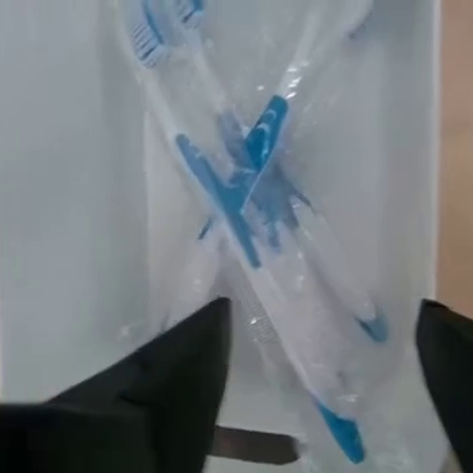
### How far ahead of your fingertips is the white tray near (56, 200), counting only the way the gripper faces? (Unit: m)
0.059 m.

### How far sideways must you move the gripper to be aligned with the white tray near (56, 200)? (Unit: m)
0.094 m to the left.

